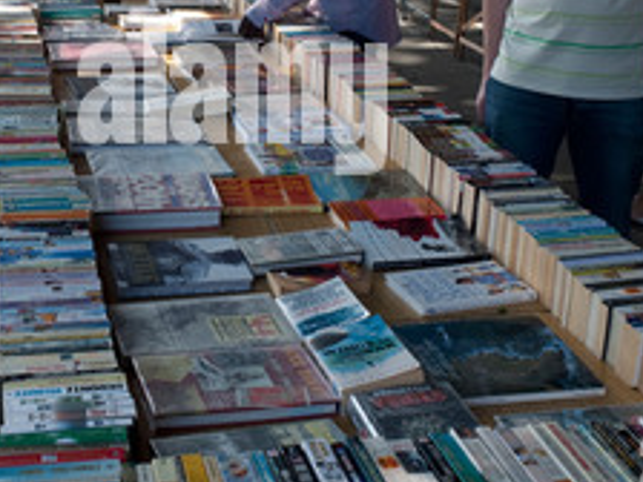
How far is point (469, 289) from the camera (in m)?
2.375
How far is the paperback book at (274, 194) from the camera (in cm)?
283.0
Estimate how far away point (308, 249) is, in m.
2.533
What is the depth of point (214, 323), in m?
2.268
